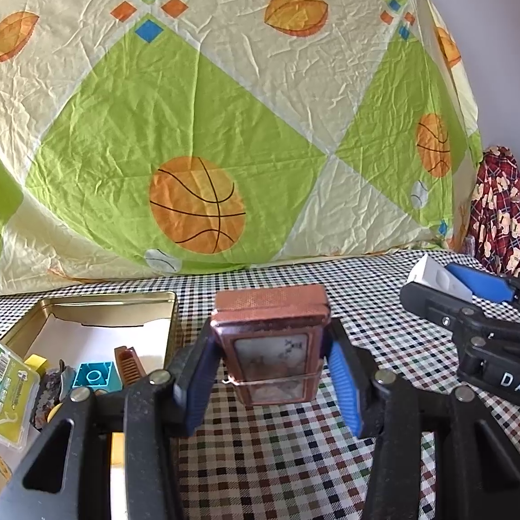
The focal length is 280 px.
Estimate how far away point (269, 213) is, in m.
0.464
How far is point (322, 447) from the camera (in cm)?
16.4
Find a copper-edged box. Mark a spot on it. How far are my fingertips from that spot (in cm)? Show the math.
Where the fingertips would meet: at (271, 326), depth ≈ 13.1 cm
Copper-edged box: at (269, 332), depth ≈ 9.1 cm
Ahead = object depth - fingertip depth = 9.1 - 13.1 = -4.0 cm
Right of the fingertips ≈ -0.1 cm
Down from the fingertips ≈ -0.8 cm
Total distance = √(ahead² + right² + down²) = √((-4.0)² + (-0.1)² + (-0.8)²) = 4.1 cm
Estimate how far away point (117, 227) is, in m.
0.391
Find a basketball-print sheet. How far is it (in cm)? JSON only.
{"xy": [133, 112], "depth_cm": 34.0}
